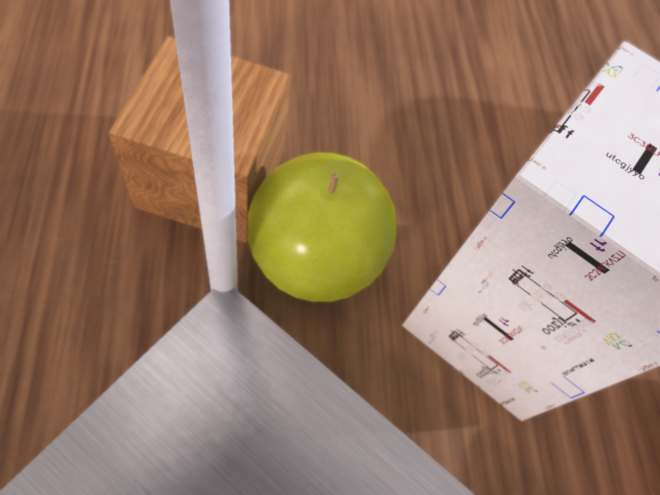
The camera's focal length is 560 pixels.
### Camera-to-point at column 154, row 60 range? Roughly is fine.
0.23 meters

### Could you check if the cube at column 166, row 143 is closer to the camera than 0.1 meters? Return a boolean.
false

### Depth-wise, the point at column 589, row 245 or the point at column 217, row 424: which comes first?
the point at column 589, row 245

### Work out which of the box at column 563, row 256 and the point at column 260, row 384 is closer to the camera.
the box at column 563, row 256

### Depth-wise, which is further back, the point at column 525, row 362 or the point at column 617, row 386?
the point at column 617, row 386

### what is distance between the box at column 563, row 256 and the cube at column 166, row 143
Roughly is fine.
0.15 meters

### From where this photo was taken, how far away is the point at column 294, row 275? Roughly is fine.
0.22 meters

